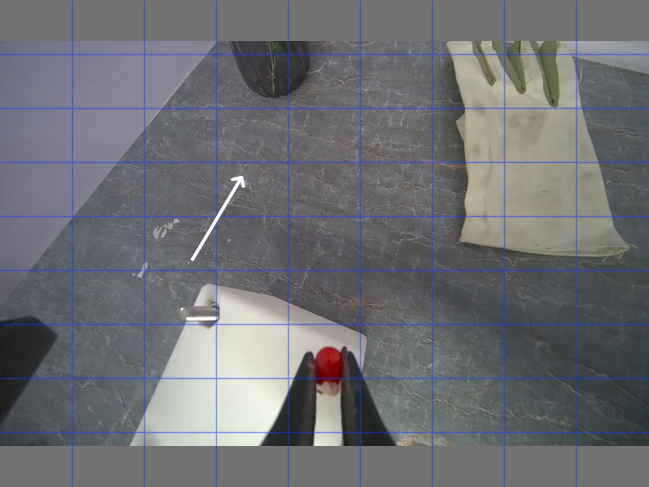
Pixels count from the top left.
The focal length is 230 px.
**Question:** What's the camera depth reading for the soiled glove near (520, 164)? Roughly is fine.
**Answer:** It's roughly 0.23m from the lens.

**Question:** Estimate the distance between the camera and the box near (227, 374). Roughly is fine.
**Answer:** About 0.13m from the camera.

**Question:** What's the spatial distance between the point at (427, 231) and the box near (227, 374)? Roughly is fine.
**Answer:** Close to 0.21m.

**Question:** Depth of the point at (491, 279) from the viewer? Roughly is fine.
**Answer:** I'd say 0.21m.

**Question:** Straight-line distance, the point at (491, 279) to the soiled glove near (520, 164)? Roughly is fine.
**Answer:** Best guess: 0.11m.

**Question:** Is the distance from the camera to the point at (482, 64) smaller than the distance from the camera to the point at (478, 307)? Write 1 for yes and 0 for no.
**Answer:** 0

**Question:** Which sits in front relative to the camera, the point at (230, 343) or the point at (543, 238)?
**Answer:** The point at (230, 343) is closer.

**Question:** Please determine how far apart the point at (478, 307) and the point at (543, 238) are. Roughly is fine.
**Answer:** Straight line: 0.08m.

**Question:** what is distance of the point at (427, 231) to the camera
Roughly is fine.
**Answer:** Close to 0.24m.

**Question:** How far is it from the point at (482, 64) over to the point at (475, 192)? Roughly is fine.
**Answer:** roughly 0.15m

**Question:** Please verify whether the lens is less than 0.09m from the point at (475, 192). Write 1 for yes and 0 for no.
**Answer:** 0

